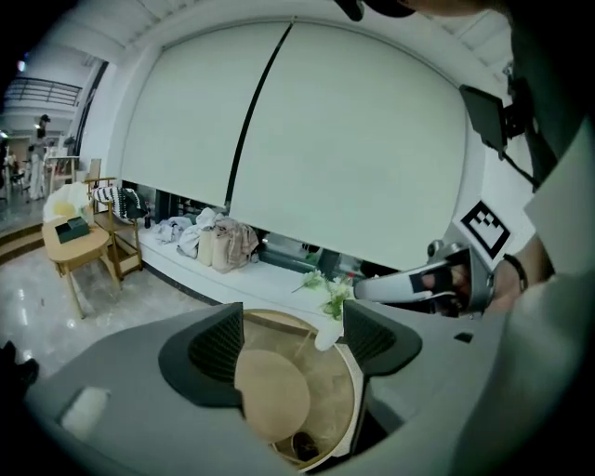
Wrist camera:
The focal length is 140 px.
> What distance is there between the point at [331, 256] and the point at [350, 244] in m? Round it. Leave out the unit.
0.17
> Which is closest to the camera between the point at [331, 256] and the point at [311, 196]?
point at [311, 196]
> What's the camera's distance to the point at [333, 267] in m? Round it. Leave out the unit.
1.06
